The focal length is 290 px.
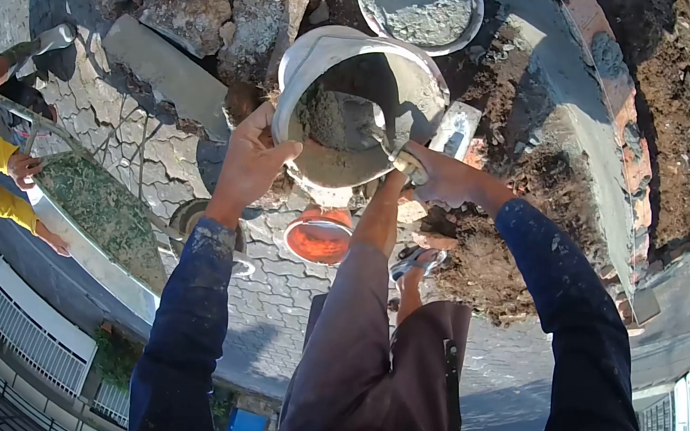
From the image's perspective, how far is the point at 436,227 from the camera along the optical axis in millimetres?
1049

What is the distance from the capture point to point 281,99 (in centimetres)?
27.9

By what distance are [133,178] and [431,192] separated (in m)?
1.322

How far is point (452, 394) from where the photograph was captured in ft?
1.450

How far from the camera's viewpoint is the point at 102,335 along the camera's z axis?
3.937m

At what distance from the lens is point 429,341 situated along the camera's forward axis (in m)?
0.609

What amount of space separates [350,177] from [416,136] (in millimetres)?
124

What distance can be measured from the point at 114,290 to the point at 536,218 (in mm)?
1347

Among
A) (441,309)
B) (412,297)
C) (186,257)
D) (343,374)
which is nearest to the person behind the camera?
(186,257)

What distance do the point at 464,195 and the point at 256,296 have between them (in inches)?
62.42

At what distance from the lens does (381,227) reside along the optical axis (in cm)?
64.6

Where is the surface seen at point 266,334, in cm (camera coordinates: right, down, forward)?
(-63.3, 95.3, 217.5)

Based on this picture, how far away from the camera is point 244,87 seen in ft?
2.092

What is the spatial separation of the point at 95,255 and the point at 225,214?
110.3 centimetres

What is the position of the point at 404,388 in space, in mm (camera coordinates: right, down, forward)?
(112, 318, 467)

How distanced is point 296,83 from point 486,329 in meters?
1.748

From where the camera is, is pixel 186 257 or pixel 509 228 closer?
pixel 186 257

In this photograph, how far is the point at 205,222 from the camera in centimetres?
29.3

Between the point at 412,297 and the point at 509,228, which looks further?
the point at 412,297

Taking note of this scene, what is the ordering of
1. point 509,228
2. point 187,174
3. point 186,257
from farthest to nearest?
point 187,174 → point 509,228 → point 186,257

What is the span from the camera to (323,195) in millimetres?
748

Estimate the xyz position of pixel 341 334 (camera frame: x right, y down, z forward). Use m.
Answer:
(-0.006, 0.205, 0.476)
